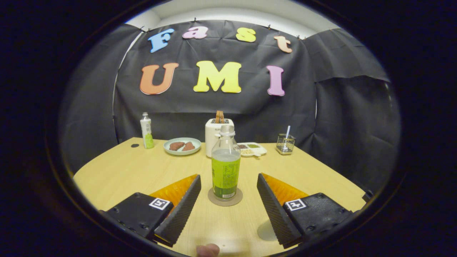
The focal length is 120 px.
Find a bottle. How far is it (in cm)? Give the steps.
Location: (226, 154)
Edges: (211, 163), (239, 163)
Size in the image = 239 − 211 = 28 px
Real size ≈ 5.5 cm
Distance from the camera = focal length × real size / size in the image = 120 × 5.5 / 28 = 23.6 cm
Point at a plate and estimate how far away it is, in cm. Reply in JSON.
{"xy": [181, 139], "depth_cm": 64.5}
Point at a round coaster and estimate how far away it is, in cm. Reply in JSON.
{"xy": [234, 201], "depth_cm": 23.8}
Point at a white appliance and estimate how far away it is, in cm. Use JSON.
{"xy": [211, 127], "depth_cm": 45.2}
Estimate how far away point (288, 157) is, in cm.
51.1
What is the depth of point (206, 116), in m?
0.722
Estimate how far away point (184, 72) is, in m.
0.635
